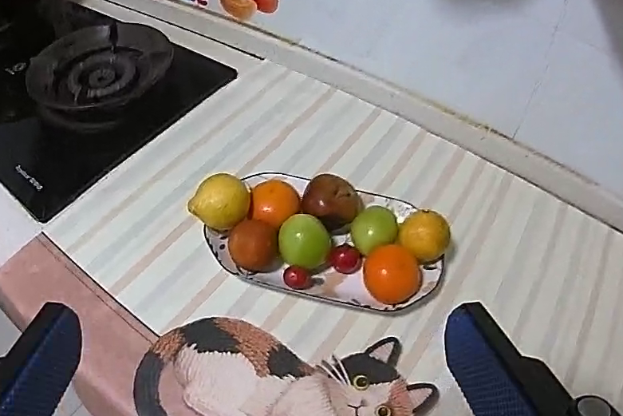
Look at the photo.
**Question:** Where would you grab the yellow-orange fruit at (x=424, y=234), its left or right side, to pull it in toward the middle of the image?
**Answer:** left

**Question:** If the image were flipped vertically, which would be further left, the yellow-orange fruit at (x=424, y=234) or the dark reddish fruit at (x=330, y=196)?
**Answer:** the dark reddish fruit

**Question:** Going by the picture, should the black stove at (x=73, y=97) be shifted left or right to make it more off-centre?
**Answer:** left

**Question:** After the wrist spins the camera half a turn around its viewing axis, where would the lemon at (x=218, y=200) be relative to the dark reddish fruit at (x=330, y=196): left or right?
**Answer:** right

